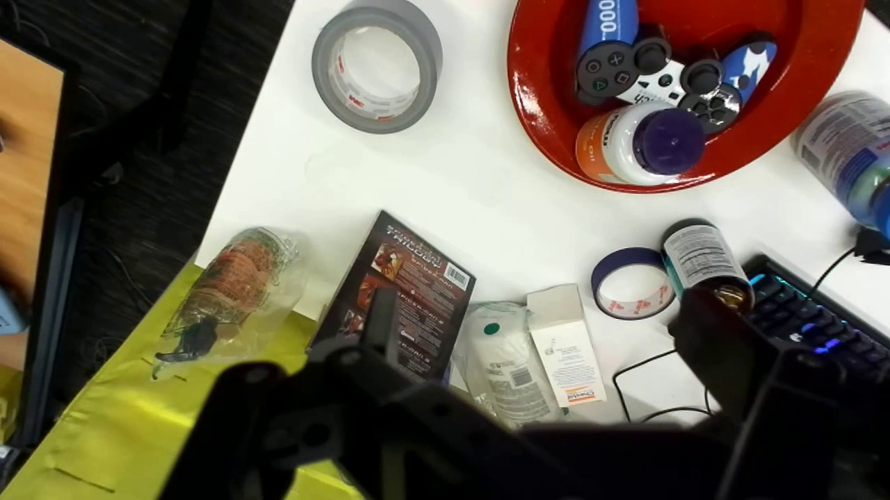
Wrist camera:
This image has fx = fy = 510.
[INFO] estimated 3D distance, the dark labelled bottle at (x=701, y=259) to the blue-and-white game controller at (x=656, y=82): 170 millimetres
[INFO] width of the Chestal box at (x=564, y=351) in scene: 61 millimetres
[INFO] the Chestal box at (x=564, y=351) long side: 147 millimetres
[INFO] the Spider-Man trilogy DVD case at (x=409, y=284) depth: 535 millimetres
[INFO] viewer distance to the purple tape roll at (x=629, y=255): 550 millimetres
